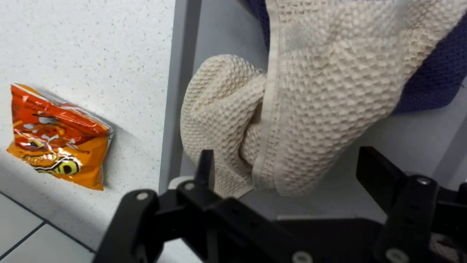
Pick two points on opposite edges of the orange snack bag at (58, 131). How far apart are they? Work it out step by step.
Real size ≈ 8.5 cm
Edge pixels: (46, 172), (67, 102)
Size in pixels = √((67 − 46)² + (172 − 102)²) = 73 px
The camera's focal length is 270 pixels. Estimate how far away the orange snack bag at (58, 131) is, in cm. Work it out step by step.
Distance from the camera = focal length × real size / size in pixels = 270 × 8.5 / 73 = 31.4 cm
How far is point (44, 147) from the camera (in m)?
0.303
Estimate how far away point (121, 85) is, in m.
0.306
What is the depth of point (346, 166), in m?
0.288
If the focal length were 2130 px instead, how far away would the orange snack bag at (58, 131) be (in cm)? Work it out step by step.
Distance from the camera = focal length × real size / size in pixels = 2130 × 8.5 / 73 = 248.0 cm
